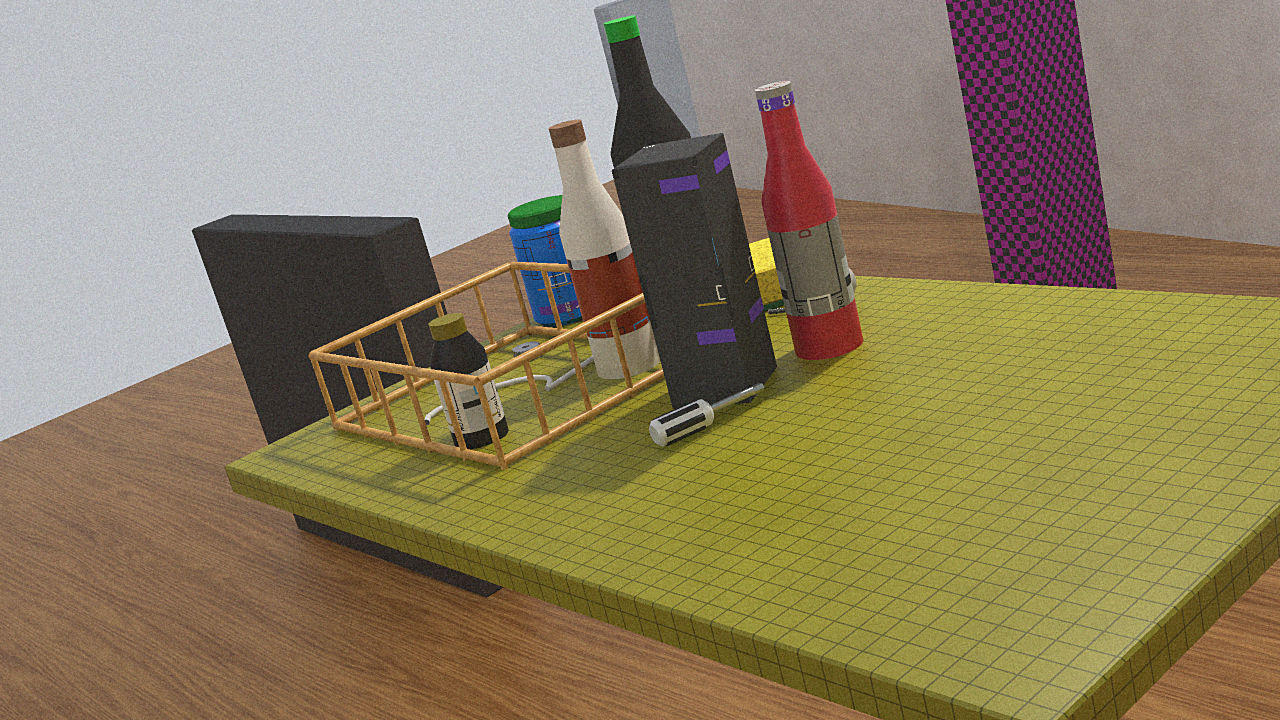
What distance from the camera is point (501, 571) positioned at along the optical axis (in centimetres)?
101.5

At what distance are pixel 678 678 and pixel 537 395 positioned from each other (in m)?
1.54

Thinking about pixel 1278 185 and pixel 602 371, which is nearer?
pixel 602 371

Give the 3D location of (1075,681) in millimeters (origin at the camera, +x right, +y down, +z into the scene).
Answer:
(214, 158, 703)

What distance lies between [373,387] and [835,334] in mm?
459

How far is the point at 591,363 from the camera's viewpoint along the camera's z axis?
1361mm

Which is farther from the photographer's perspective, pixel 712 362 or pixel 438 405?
pixel 438 405

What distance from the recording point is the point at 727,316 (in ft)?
3.74

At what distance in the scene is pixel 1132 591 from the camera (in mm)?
765

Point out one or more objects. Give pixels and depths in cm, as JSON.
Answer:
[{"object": "screwdriver", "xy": [693, 417], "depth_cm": 111.9}]

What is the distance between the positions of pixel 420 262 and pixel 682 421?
1890 millimetres

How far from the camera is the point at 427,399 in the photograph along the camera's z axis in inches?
54.40

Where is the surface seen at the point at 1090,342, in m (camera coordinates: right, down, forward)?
(0.348, -0.014, 1.105)

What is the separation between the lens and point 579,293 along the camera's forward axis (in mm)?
1286

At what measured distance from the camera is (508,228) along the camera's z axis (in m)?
6.66

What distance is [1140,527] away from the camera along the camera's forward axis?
0.83 metres

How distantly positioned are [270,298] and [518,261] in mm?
1954

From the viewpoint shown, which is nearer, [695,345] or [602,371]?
[695,345]
